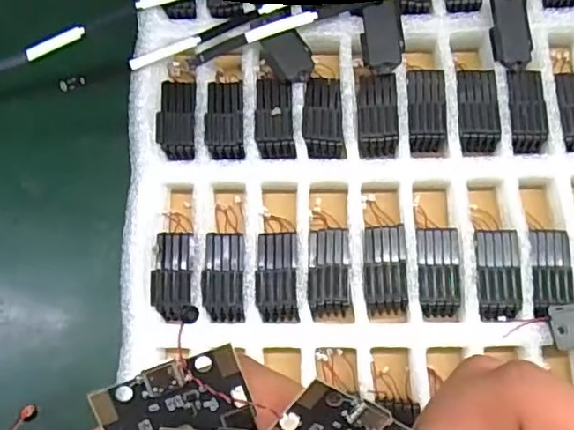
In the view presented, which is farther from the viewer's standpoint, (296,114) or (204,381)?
(296,114)

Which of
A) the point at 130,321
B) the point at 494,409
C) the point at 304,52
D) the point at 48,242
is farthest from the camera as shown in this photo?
the point at 48,242

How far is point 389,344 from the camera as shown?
0.864 ft

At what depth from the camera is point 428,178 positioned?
28.0cm

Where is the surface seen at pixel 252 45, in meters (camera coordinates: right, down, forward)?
(-0.018, -0.087, 0.295)

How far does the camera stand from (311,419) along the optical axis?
141 mm

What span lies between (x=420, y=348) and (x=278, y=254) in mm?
78

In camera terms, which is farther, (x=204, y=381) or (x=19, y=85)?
(x=19, y=85)

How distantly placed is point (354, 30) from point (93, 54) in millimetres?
184

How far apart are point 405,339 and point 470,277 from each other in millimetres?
41

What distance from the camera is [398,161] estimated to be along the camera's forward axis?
28.2 cm

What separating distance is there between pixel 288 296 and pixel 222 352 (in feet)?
0.420

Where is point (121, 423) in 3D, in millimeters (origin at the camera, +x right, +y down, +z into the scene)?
(-40, 50, 138)

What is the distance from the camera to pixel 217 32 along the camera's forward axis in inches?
11.79

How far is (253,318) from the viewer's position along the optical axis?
0.264 m

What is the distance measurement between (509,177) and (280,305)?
4.91 inches

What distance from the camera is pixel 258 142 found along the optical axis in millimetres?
285

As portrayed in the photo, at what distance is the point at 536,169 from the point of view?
0.277 m

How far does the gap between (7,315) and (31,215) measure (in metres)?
0.058

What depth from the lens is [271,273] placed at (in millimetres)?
269

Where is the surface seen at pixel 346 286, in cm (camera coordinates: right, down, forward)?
(2.8, 3.3, 26.5)

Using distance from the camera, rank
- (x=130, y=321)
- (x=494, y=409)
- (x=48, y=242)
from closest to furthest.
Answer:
(x=494, y=409), (x=130, y=321), (x=48, y=242)

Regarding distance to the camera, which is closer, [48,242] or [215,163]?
[215,163]
